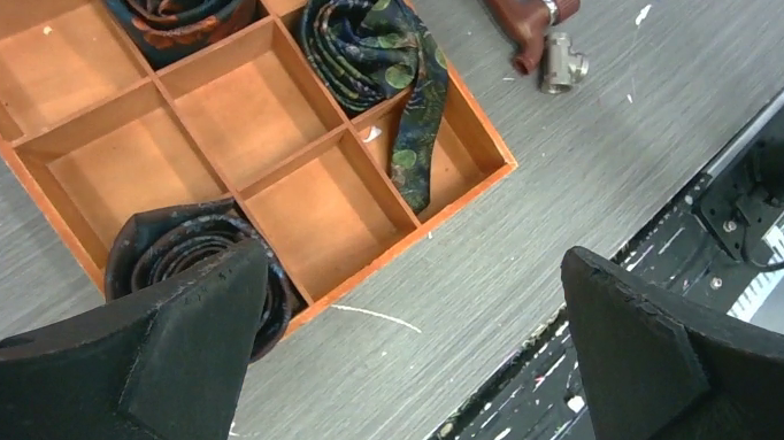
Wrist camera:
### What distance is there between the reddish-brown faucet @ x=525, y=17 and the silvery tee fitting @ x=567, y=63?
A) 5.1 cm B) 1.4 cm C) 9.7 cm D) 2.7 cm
A)

